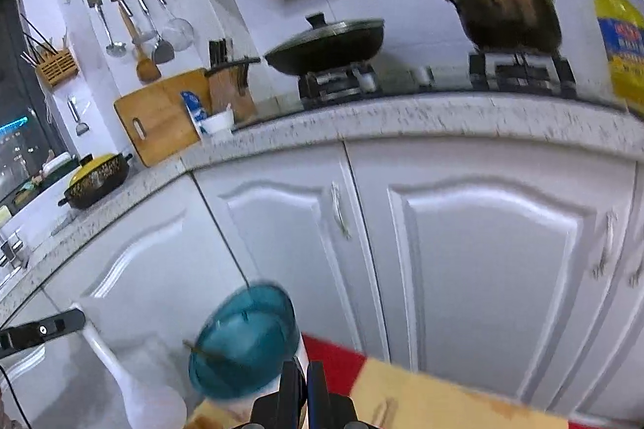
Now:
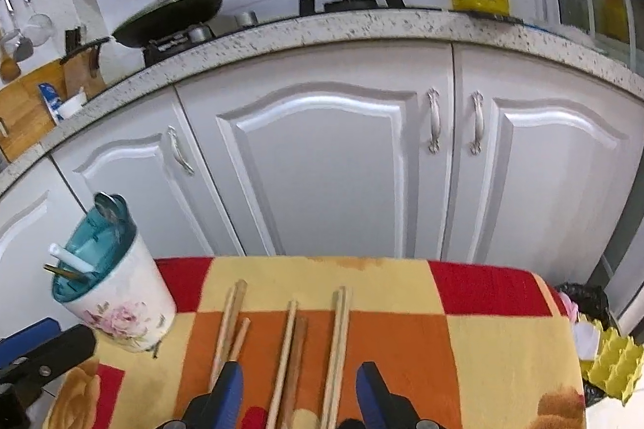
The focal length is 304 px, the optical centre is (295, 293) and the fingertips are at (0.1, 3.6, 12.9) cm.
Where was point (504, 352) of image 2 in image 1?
out of view
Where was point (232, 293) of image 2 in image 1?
[382, 410]
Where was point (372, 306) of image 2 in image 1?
out of view
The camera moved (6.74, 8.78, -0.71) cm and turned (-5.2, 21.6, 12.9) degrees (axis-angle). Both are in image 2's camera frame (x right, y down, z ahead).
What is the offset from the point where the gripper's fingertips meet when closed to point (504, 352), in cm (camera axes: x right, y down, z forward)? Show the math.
Match in image 1: out of view, so can't triangulate
Estimated depth ≈ 22.2 cm
Right of the camera ≈ 18.8 cm
Down from the camera ≈ 5.3 cm
From the fingertips = (right, down, depth) - fingertips = (18.8, 5.3, 22.2) - (0.1, 3.6, 12.9) = (18.7, 1.7, 9.3) cm
Would closing now pinch that exact spot? no
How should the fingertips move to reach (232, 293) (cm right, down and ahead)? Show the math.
Match in image 1: (382, 410)
Lens distortion: too large to triangulate
Estimated depth ≈ 33.6 cm
Right of the camera ≈ -7.1 cm
Down from the camera ≈ -0.1 cm
From the fingertips = (right, down, depth) - fingertips = (-7.1, -0.1, 33.6) - (0.1, 3.6, 12.9) = (-7.2, -3.7, 20.7) cm
Would closing now pinch that exact spot? no
